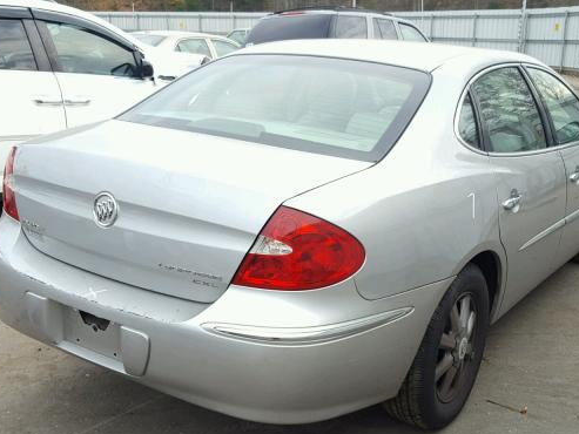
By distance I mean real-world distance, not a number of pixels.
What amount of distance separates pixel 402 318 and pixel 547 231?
1.53 metres

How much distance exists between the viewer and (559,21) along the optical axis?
2298 cm

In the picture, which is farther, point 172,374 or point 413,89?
point 413,89

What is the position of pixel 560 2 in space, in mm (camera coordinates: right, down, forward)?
(22966, -18143, 58949)

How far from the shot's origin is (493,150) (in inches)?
123

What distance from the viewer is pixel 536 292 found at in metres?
4.54

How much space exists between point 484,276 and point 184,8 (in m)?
72.4

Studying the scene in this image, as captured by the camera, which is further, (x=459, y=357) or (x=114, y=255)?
(x=459, y=357)

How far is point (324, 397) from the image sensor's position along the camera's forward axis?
2292mm

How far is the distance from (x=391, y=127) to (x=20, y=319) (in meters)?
1.60

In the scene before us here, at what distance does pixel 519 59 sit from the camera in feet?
12.6

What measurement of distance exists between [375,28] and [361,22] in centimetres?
33

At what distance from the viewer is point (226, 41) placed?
504 inches

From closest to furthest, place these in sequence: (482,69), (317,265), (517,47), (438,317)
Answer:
(317,265) < (438,317) < (482,69) < (517,47)

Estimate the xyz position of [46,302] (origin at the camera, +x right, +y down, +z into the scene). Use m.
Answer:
(-0.88, 0.31, 2.55)

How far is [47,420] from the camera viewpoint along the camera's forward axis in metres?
2.89

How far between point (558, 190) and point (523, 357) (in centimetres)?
89

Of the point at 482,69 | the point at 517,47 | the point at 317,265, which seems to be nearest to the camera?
the point at 317,265

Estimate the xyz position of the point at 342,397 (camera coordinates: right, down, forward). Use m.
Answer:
(0.18, 0.60, 2.35)

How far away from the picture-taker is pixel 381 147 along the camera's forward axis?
2.63 m

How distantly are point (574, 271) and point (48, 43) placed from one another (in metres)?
4.52

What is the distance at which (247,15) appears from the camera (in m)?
31.4

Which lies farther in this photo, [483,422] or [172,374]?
[483,422]
